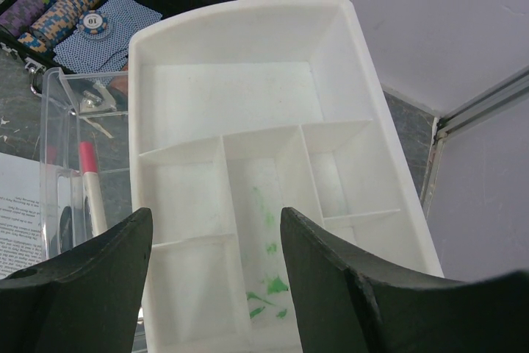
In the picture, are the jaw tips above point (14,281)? yes
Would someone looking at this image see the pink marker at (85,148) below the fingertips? no
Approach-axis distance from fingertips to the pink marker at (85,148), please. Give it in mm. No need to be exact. 122 mm
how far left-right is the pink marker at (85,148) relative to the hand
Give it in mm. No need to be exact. left 121 mm
